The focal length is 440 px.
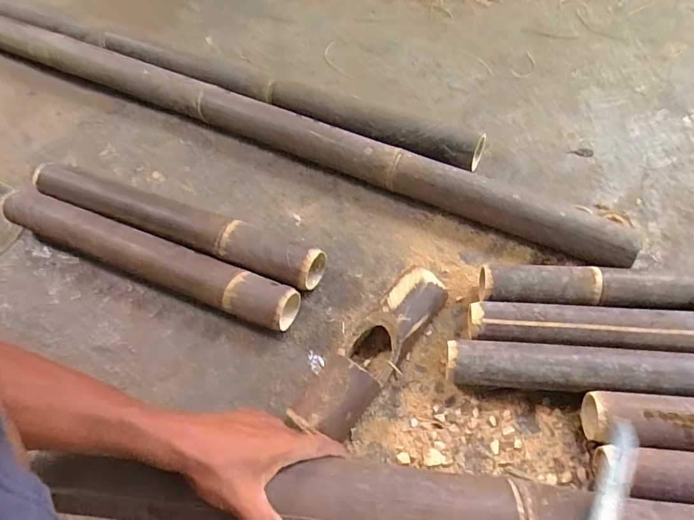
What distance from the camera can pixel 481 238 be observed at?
0.739 metres

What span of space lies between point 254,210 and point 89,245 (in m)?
0.269

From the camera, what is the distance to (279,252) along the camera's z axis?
69.1 cm

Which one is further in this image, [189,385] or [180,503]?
[189,385]

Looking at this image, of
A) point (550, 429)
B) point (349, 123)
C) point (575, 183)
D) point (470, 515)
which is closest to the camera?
point (470, 515)

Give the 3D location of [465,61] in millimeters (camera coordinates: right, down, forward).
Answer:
(288, -480, 1038)

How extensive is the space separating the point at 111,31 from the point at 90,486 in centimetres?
101.8

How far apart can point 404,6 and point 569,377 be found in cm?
97.7

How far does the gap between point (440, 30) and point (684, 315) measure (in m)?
0.879

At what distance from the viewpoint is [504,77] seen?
0.992 metres

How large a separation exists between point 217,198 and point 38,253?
0.305m

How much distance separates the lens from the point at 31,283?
2.594 ft

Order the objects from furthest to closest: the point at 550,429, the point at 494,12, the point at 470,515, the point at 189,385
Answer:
the point at 494,12, the point at 189,385, the point at 550,429, the point at 470,515

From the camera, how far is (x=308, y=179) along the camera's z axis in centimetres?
88.0

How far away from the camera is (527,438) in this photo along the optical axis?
0.552 metres

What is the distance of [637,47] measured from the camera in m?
0.960

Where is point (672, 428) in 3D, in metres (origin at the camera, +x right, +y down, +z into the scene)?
(0.381, 0.197, 0.478)

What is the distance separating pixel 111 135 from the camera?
980mm

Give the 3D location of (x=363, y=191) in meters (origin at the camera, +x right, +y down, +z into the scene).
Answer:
(0.033, -0.128, 0.833)

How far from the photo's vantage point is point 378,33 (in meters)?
1.101

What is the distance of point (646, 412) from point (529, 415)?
0.138 meters

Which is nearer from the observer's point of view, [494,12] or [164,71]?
[164,71]

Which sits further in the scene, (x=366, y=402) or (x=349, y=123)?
(x=349, y=123)
